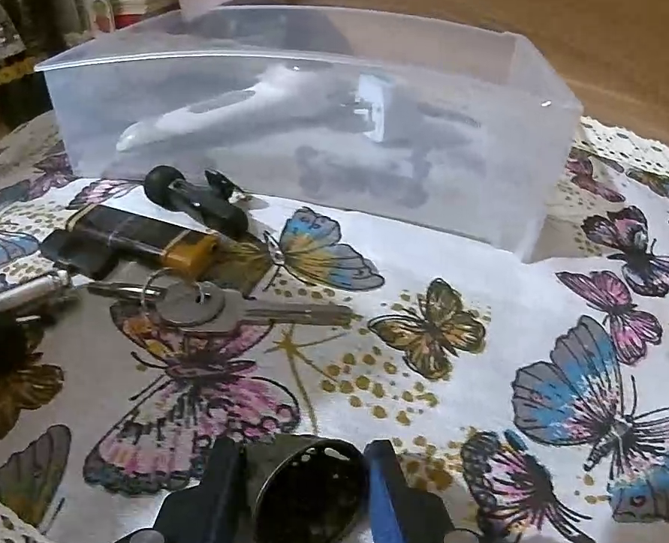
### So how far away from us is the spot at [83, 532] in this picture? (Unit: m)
0.10m

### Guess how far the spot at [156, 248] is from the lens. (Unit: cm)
18cm

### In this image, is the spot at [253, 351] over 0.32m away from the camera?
no

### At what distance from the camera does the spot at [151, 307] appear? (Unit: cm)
16cm

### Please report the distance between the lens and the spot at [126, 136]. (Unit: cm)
21cm

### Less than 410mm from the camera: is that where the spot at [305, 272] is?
yes

